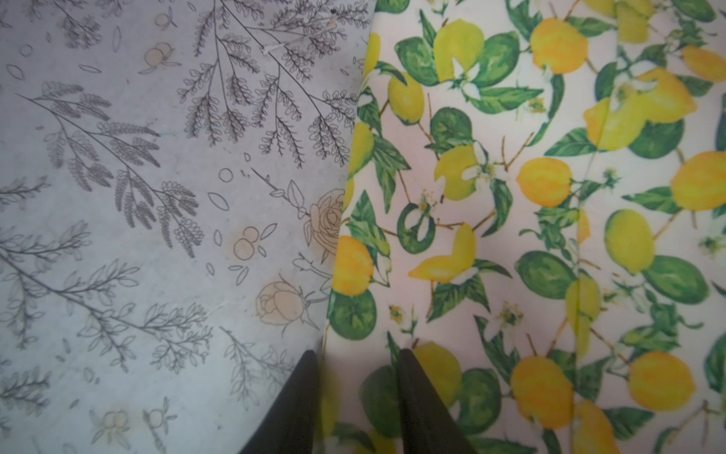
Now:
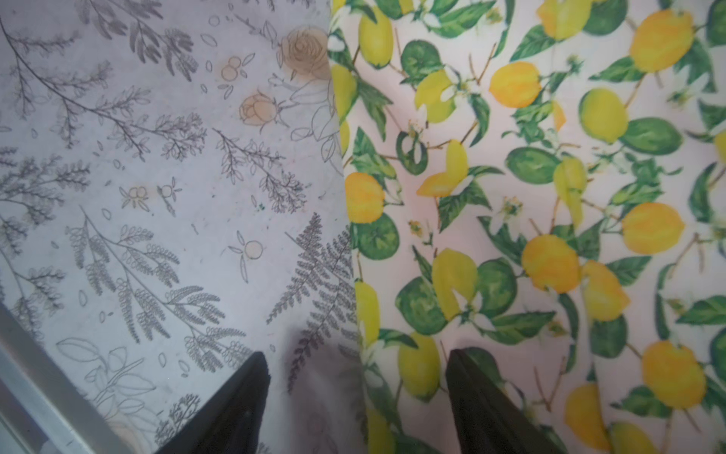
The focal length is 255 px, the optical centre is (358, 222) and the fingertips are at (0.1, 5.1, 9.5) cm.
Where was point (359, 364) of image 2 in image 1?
out of view
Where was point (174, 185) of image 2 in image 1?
[166, 409]
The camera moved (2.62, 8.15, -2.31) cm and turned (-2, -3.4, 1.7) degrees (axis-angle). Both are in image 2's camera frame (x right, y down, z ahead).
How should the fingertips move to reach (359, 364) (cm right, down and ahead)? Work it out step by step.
In image 1: out of view, so can't triangulate
Depth by eye ≈ 10.9 cm
Right of the camera ≈ 0.1 cm
Down from the camera ≈ 5.6 cm
From the fingertips = (right, down, depth) - fingertips = (0.1, 5.6, 10.9) - (0.1, 5.1, 9.5) = (0.0, 0.5, 1.4) cm
Between the fingers? maybe
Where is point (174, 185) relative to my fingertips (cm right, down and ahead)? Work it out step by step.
In image 1: (166, 409)
Lens distortion: small
Corrected for the turn = (166, 409) rotated by (2, 3.4, -1.7) degrees = (198, 394)
Parallax in y = 394 - 185 = 209 px
Pixels from centre = 394 - 222 = 172 px
Depth = (focal length × move down - pixels from centre × move ahead) / parallax = (255 × 8.15 - 172 × (-2.31)) / 209 = (2078.25 - (-397.32)) / 209 = 2475.57 / 209 = 11.8 cm
Right of the camera = (x - centre x) × depth / focal length = (174 - 358) × 11.8 / 255 = -8.5 cm
Down from the camera = (y - centre y) × depth / focal length = (185 - 222) × 11.8 / 255 = -1.7 cm
From the fingertips = (right, down, depth) - fingertips = (-8.5, -1.7, 11.8) - (0.1, 5.1, 9.5) = (-8.6, -6.8, 2.3) cm
Between the fingers? no
